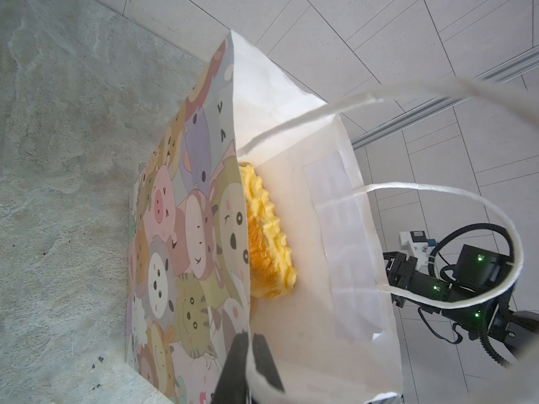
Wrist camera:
How big is the sideways gap from the hand to the smooth yellow-orange bread, and which way?
Options: left: 0.027 m | right: 0.027 m
Answer:
right: 0.027 m
How deep is the smooth yellow-orange bread relative to the fingertips, in the gripper's pointing direction?
Options: 0.110 m | 0.073 m
Answer:
0.110 m
